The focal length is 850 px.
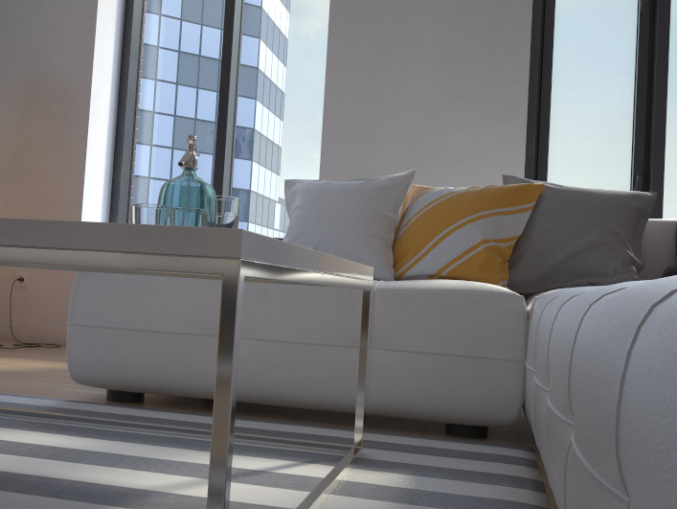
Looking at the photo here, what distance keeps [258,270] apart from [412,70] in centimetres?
342

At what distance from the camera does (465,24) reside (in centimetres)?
422

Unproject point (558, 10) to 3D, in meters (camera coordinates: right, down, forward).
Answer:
(1.17, -1.30, 4.61)

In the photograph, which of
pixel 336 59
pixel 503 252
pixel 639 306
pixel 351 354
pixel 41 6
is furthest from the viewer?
pixel 41 6

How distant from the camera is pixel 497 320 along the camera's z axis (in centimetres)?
231

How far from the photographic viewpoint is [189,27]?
4968 millimetres

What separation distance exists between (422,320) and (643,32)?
2.85 metres

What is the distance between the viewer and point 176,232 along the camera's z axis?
37.1 inches

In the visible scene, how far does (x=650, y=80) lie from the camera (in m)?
4.49

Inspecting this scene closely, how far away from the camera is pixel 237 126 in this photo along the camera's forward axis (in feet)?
16.0

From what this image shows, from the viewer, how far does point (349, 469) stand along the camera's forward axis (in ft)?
5.89

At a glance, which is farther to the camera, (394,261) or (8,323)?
(8,323)

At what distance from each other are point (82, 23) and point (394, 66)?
5.73 ft

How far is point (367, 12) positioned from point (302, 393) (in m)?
2.51

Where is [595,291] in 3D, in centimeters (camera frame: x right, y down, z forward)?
(36, 5, 121)

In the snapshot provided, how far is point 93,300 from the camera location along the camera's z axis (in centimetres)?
252

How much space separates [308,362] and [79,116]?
275 cm

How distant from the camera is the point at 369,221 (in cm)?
304

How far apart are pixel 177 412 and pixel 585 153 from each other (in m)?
2.94

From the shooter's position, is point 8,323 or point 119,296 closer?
point 119,296

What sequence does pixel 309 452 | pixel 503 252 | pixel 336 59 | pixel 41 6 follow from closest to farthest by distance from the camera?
1. pixel 309 452
2. pixel 503 252
3. pixel 336 59
4. pixel 41 6

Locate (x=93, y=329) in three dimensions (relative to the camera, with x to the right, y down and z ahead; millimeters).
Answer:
(-735, 225, 2508)

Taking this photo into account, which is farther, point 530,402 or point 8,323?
point 8,323
